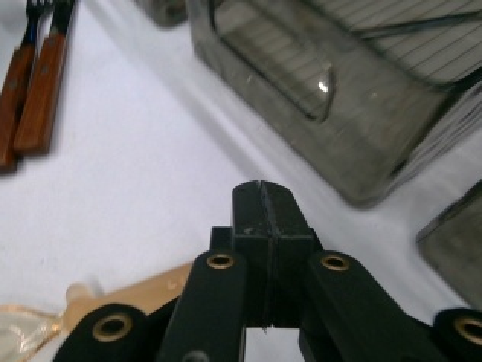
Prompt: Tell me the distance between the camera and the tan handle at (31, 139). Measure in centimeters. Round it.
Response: ~17 cm

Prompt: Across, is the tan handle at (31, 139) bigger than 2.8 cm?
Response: no

